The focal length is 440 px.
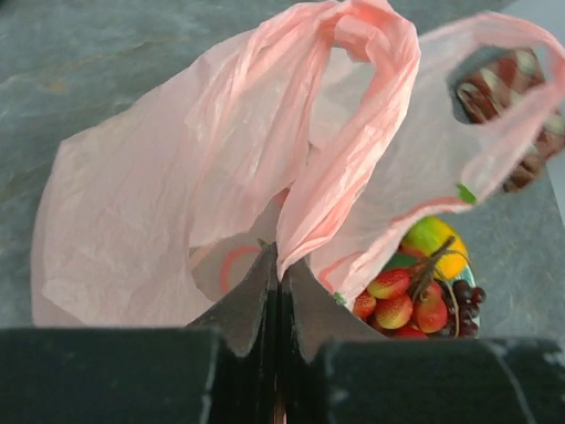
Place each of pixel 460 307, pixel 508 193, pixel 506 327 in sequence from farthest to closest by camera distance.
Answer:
1. pixel 508 193
2. pixel 506 327
3. pixel 460 307

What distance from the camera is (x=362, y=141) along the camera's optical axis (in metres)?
0.115

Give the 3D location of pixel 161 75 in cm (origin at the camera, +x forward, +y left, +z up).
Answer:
(42.6, 12.0, 13.5)

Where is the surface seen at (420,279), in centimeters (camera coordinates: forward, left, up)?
(42.9, -13.7, -6.7)

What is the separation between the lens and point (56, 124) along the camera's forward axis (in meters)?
0.365

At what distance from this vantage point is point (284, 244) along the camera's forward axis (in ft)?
0.396

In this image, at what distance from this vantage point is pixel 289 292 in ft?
0.333

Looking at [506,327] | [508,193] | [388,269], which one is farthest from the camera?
[508,193]

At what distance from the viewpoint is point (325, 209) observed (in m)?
0.119

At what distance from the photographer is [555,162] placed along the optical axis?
2.781ft

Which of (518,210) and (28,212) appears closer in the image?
(28,212)

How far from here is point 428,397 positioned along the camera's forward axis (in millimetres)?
31

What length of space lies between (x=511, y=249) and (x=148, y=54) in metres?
0.618

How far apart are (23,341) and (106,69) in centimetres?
41.6

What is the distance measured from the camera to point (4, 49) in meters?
0.353

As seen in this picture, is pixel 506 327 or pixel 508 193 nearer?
pixel 506 327

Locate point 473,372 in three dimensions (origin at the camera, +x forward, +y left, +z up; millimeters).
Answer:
(32, -14, -12)

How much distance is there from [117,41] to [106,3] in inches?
1.55

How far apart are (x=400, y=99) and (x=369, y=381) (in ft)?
0.309

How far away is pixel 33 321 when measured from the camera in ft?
1.074

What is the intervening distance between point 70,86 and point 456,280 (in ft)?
1.526

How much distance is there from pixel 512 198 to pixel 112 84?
25.83 inches
